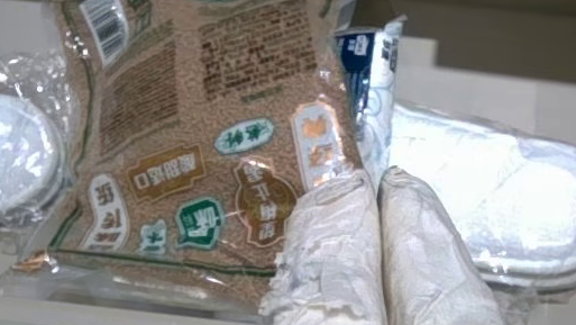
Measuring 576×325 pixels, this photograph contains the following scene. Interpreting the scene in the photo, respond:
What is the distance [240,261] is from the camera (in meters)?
0.398

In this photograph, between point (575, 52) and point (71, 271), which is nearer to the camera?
point (71, 271)

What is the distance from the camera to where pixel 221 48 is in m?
0.449

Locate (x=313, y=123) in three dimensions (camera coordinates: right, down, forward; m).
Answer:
(0.014, -0.021, 0.406)

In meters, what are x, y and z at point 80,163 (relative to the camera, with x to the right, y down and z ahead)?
(-0.139, 0.002, 0.488)

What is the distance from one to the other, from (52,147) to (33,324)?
0.223 meters

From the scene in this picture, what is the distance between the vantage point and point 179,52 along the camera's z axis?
0.465 meters

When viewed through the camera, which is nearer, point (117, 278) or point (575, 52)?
point (117, 278)

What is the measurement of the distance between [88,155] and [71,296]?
0.135 meters

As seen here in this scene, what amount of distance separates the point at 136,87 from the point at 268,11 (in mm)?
99

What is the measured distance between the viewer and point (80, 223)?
0.459 m

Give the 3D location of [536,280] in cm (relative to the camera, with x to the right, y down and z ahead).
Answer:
(15.7, 7.5, 44.8)

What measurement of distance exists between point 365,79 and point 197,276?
154 millimetres

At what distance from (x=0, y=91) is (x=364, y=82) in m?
0.266

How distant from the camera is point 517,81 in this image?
0.526 m

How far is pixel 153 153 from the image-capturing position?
1.442 ft

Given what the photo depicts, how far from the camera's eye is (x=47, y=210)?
492mm

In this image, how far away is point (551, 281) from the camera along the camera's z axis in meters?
0.448

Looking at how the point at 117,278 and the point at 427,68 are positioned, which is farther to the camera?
the point at 427,68

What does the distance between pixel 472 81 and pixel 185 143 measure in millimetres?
222

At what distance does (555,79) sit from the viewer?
0.525 metres
